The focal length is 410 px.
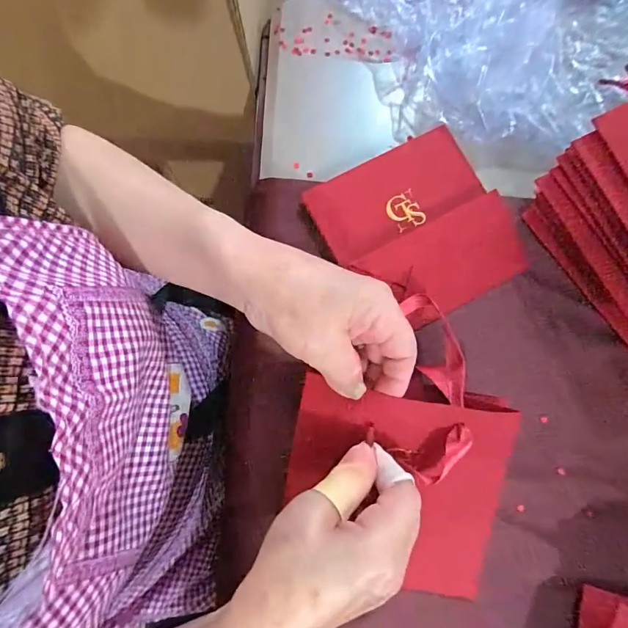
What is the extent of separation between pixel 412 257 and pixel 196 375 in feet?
0.727

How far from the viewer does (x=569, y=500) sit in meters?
0.300

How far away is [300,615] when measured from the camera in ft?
0.661

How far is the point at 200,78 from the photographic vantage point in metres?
0.436

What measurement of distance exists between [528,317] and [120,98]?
466 millimetres

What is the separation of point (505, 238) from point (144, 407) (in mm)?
301

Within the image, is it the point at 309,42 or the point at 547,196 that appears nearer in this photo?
the point at 547,196

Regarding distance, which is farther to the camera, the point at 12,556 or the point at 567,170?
the point at 567,170

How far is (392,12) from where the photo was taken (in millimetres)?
373

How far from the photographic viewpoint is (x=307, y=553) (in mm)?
208

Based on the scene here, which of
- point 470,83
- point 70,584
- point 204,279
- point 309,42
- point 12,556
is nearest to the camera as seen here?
point 12,556

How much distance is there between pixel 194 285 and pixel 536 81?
0.321m

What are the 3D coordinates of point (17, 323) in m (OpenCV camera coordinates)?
(-0.114, 0.004, 0.158)

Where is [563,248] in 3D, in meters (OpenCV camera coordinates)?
(0.195, -0.051, 0.323)

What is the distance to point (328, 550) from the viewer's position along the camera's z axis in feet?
0.682

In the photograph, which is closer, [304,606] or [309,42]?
[304,606]

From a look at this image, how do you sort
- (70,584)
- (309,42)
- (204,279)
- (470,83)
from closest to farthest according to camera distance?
(70,584) → (204,279) → (470,83) → (309,42)

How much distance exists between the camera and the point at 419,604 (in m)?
0.285

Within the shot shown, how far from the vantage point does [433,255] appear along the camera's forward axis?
12.77 inches

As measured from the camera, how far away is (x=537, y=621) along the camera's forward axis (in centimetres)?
28.3

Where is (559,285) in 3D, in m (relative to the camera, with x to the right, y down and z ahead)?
(0.201, -0.023, 0.338)

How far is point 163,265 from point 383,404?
0.174 m

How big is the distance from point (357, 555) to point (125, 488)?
14.7 cm
